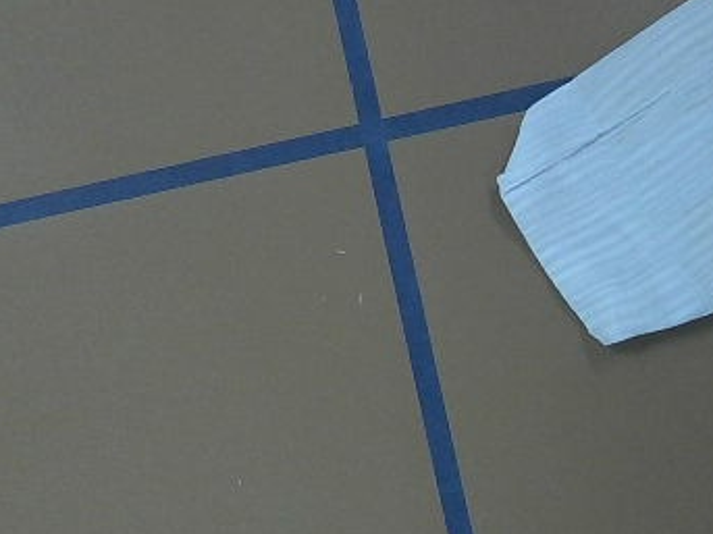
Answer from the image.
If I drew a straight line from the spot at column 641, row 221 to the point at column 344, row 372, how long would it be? 138 mm
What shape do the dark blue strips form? A cross
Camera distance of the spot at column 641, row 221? 392 mm
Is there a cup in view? No, there isn't
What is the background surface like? Plain, flat and grey-brown
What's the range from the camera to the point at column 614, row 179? 395 mm
